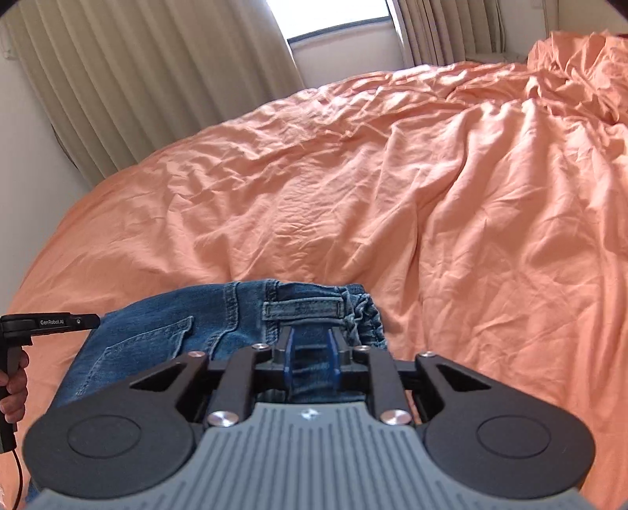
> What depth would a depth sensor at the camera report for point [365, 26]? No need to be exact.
113 centimeters.
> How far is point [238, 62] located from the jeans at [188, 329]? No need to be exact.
135 centimeters.
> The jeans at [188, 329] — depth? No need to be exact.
22 centimeters.
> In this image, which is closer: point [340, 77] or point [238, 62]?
Point [238, 62].
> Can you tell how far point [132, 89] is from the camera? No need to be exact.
111 centimeters.
